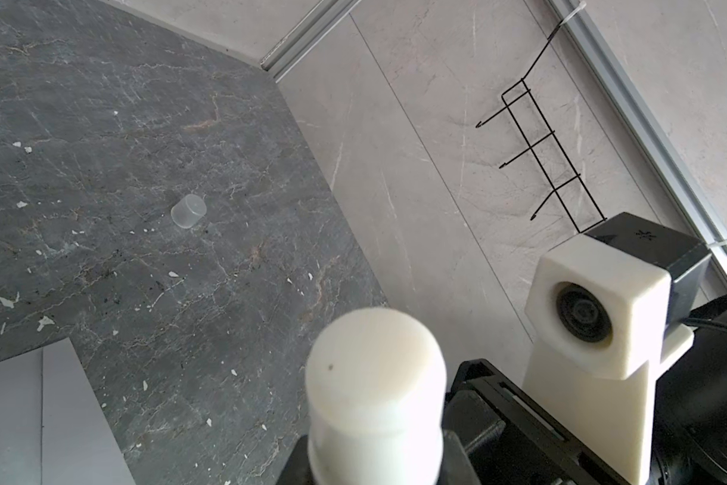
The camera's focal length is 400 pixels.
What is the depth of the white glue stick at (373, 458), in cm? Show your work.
Real span ≈ 2.1 cm
Endpoints: (309, 458), (440, 458)
Apparent span = 440 − 309 = 131 px
Distance from the camera = focal length × real span / apparent span = 400 × 2.1 / 131 = 6.4 cm
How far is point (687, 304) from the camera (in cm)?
12.2
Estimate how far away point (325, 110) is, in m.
0.80
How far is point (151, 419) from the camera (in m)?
0.30
